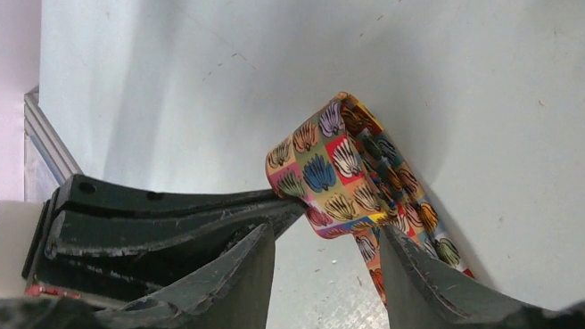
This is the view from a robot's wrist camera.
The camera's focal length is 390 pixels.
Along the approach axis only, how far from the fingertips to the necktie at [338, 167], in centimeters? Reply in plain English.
The approach-axis offset between the TCP and the necktie at [338, 167] is 5.1 centimeters.

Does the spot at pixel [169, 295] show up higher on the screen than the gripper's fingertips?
No.

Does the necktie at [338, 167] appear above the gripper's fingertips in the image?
Yes.

